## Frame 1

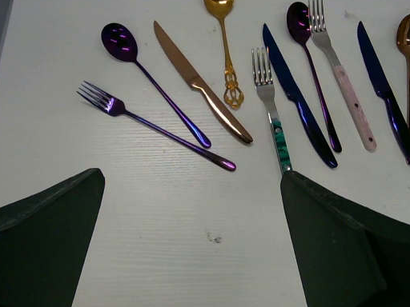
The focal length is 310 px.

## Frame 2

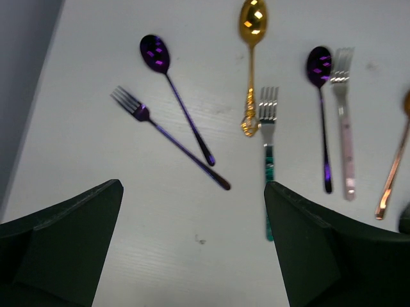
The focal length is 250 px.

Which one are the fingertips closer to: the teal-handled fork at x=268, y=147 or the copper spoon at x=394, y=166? The teal-handled fork
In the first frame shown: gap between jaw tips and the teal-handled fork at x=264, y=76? 11.3 inches
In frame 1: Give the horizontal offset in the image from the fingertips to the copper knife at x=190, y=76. Left: 0.5 inches
